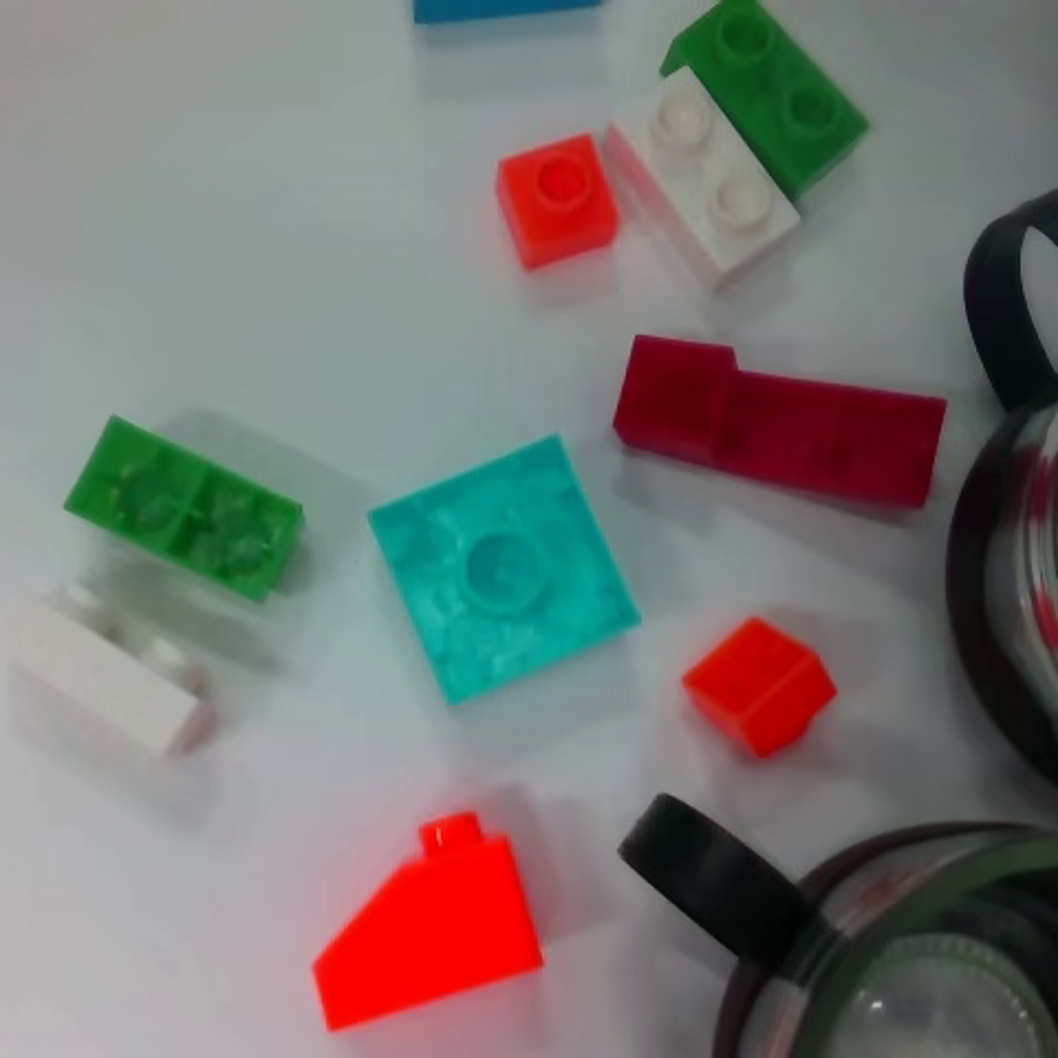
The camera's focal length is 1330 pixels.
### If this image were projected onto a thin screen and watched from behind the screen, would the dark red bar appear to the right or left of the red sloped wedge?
left

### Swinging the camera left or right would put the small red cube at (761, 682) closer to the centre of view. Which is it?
right

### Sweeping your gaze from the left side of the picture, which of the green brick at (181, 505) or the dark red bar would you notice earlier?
the green brick

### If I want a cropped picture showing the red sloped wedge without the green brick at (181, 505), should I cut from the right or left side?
left

